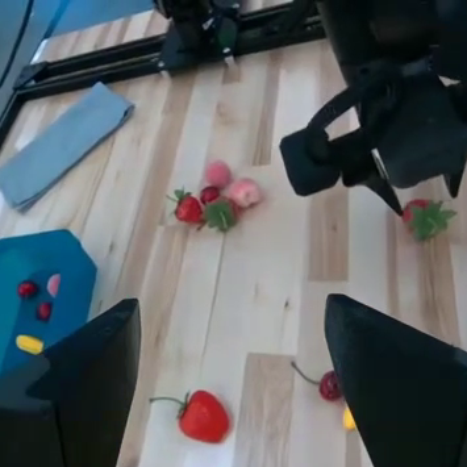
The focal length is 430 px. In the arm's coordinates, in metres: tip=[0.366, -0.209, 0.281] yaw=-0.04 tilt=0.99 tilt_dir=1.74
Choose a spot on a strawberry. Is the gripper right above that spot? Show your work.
Strawberry: pixel (203, 415)
Where the gripper would land: (316, 464)
Offset right in the image ~ -0.086 m
Offset up in the image ~ 0.039 m
Image right, in the arm's axes = (cos(yaw), sin(yaw)) = (cos(-0.04), sin(-0.04)) = (0.999, -0.040)
Image up, in the arm's axes = (-sin(yaw), cos(yaw)) = (0.040, 0.999)
Move = offset right * image right + offset up * image up = -0.086 * (0.999, -0.040) + 0.039 * (0.040, 0.999) = (-0.084, 0.042) m
Target = tip + move = (0.366, -0.209) + (-0.084, 0.042) = (0.282, -0.167) m
Length of the move = sqrt((-0.084)**2 + 0.042**2) = 0.094 m
Lined up (within 0.02 m)? 0.094 >= 0.02, so no
